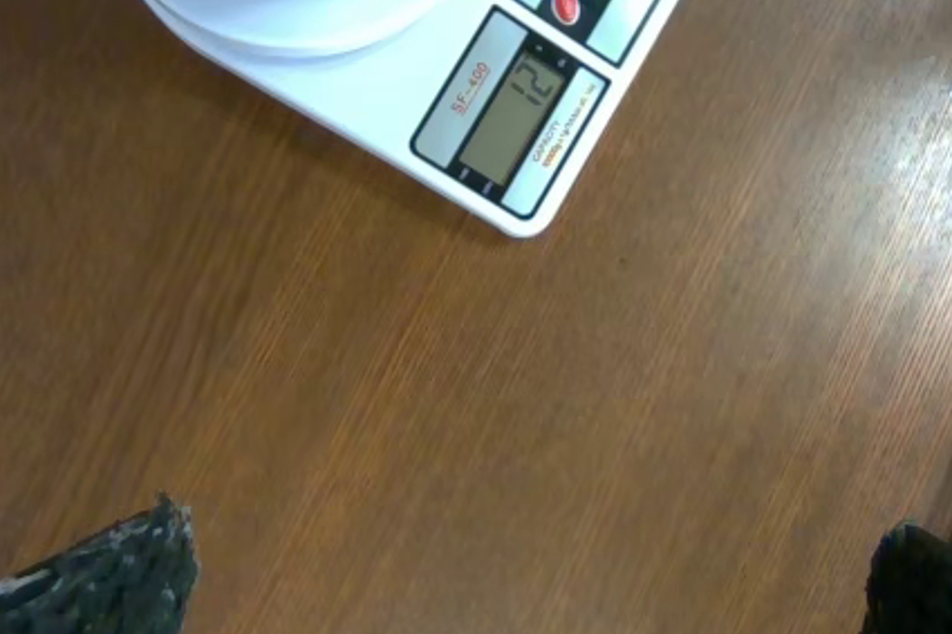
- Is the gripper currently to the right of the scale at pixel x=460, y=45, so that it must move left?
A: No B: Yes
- B
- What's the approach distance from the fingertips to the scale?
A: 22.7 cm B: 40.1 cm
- A
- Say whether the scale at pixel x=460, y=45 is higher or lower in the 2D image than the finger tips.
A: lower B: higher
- B
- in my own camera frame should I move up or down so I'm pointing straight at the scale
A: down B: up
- B
